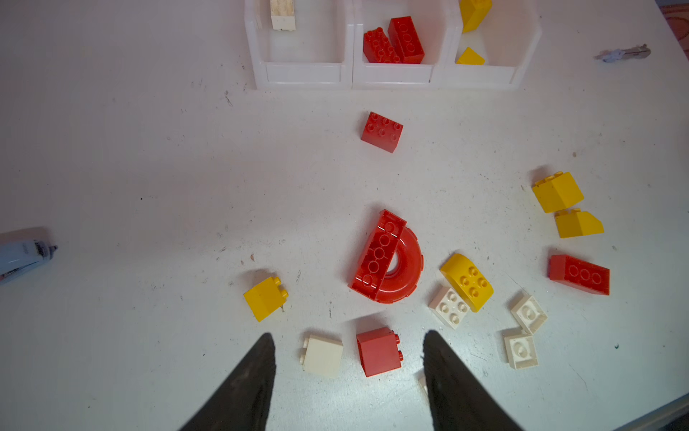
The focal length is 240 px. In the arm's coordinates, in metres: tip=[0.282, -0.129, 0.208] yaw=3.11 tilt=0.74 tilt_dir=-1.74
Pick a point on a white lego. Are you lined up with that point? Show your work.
White lego: at (321, 358)
Going straight down, the gripper lands at: (324, 304)
Gap right in the image ≈ -0.002 m
Gap up in the image ≈ -0.050 m
Image right, in the arm's axes = (cos(yaw), sin(yaw)) = (cos(3.11), sin(3.11)) = (-1.000, 0.032)
Image up, in the arm's axes = (-sin(yaw), cos(yaw)) = (-0.032, -1.000)
Move = gap right × image right + gap up × image up = -0.002 × (-1.000, 0.032) + (-0.050) × (-0.032, -1.000) = (0.004, 0.050) m
Goal = tip + move = (0.282, -0.129) + (0.004, 0.050) = (0.286, -0.079) m
Distance to move = √(0.004² + 0.050²) = 0.050 m
Lined up (within 0.02 m)? 0.050 ≥ 0.02, so no
